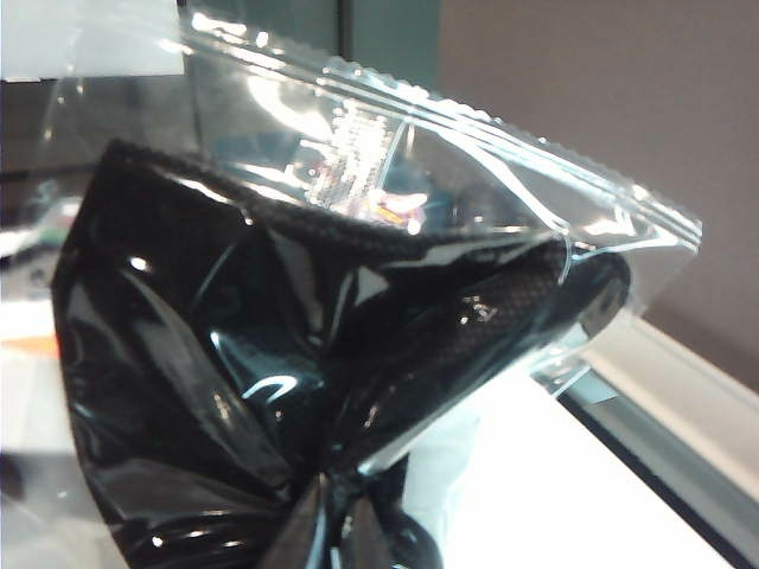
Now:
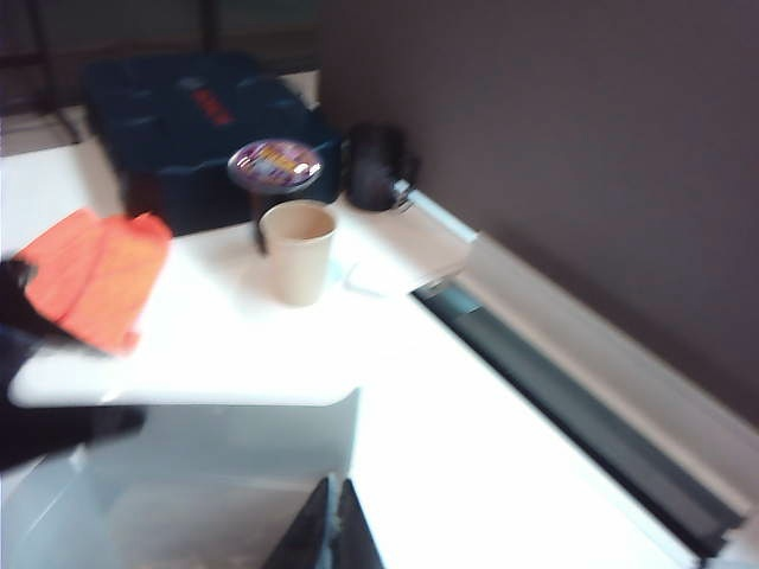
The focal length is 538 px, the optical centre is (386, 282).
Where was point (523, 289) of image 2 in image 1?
[667, 368]
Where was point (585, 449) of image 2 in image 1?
out of view
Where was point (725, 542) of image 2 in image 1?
out of view
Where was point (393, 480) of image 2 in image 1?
out of view
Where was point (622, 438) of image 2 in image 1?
out of view
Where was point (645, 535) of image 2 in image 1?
out of view
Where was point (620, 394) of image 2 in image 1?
out of view
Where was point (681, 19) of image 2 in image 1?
out of view
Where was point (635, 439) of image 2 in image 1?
out of view
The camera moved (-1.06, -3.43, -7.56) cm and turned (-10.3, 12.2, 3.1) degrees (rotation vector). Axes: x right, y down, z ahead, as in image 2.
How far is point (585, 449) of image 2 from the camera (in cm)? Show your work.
In image 1: out of view, so can't triangulate
Depth by eye ≈ 48.1 cm
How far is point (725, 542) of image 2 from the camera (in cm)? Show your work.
In image 1: out of view, so can't triangulate
Depth by eye ≈ 42.6 cm
